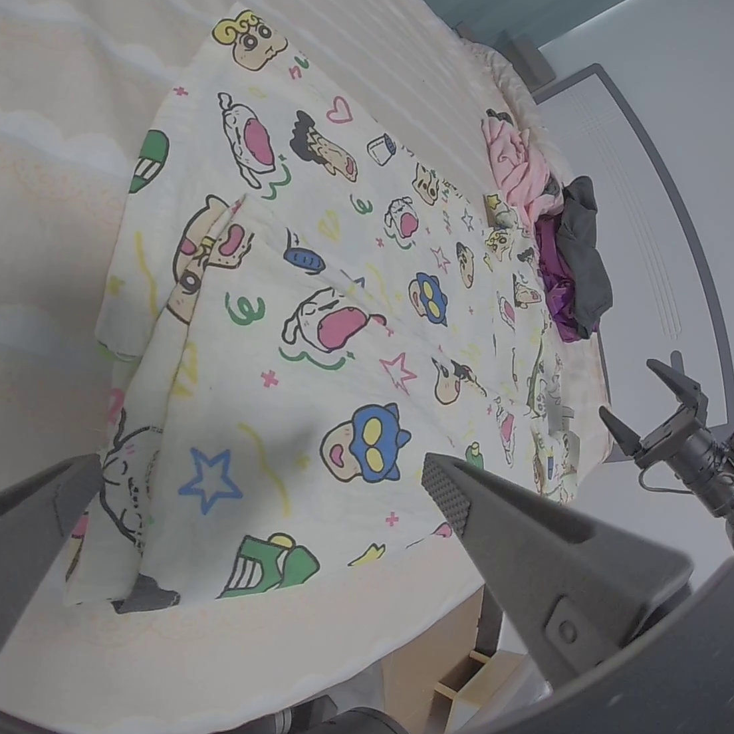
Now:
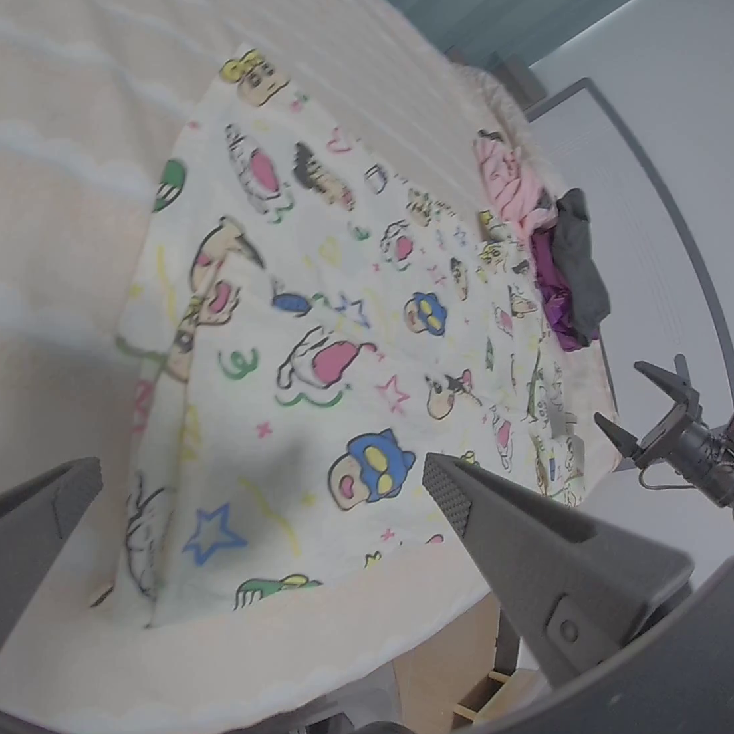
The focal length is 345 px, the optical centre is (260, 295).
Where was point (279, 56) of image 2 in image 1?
[278, 19]
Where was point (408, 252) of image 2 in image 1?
[413, 230]
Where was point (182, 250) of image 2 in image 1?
[163, 235]
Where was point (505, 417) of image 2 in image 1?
[509, 410]
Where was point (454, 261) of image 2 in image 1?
[460, 246]
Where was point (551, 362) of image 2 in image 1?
[552, 354]
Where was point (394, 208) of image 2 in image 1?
[399, 182]
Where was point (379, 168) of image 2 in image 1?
[386, 139]
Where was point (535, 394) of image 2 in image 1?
[535, 388]
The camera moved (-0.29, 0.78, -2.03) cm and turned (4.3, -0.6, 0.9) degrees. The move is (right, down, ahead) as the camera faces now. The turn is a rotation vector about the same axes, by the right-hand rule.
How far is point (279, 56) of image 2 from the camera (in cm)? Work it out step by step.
Same point in image 1: (278, 19)
Lens distortion: too large to triangulate
Depth ~ 29.1 cm
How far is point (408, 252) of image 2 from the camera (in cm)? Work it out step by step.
Same point in image 1: (413, 230)
Lens distortion: too large to triangulate
Depth ~ 28.0 cm
